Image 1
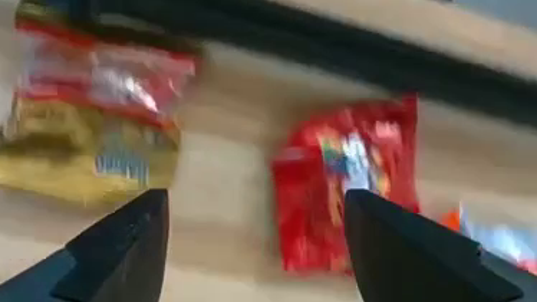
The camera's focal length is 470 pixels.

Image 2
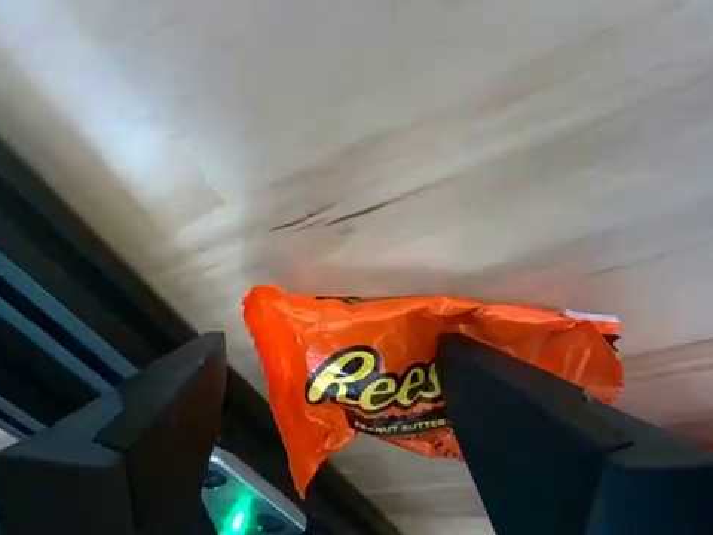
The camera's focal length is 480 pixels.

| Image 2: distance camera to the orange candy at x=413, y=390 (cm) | 10.5 |
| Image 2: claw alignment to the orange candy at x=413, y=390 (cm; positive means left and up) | [-1.6, -0.5] |
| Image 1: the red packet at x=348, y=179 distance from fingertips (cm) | 9.6 |
